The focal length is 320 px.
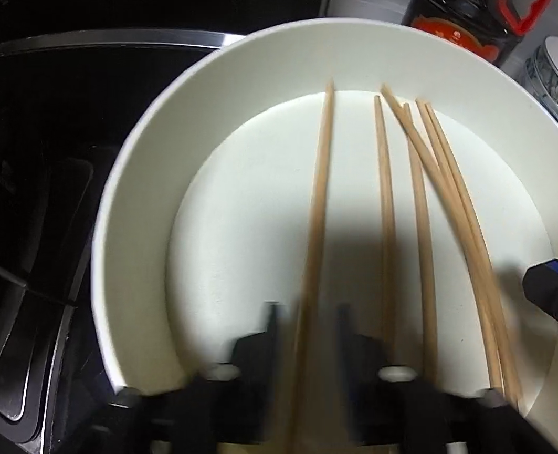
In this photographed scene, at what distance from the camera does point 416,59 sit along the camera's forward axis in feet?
0.609

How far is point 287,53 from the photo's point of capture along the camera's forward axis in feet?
0.565

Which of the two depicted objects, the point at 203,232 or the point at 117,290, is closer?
the point at 117,290

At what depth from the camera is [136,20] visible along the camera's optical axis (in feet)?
0.834

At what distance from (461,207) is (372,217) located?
0.063m

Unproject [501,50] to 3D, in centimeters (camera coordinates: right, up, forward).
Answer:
(16.9, 14.0, 17.8)

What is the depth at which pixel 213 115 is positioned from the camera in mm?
168

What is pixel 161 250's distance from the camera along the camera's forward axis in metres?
0.157

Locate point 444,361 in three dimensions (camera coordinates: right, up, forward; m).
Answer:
(0.089, -0.074, 0.148)

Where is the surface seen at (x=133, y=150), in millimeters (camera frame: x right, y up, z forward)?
(-60, 31, 121)

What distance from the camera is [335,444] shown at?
0.129 metres

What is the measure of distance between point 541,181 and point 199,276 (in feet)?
0.799

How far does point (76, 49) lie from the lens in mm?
266

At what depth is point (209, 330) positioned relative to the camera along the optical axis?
14.9 cm

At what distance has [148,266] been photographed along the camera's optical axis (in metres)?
0.141

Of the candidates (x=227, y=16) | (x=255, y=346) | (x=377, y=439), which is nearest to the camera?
(x=377, y=439)

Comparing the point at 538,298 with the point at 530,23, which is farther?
the point at 530,23

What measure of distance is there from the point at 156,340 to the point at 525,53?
0.425 metres

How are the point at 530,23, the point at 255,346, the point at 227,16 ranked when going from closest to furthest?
the point at 255,346 < the point at 530,23 < the point at 227,16

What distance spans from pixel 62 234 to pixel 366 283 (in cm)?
19.4

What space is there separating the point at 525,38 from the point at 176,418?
1.377ft

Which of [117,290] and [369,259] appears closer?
[117,290]

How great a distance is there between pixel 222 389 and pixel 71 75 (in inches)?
12.81
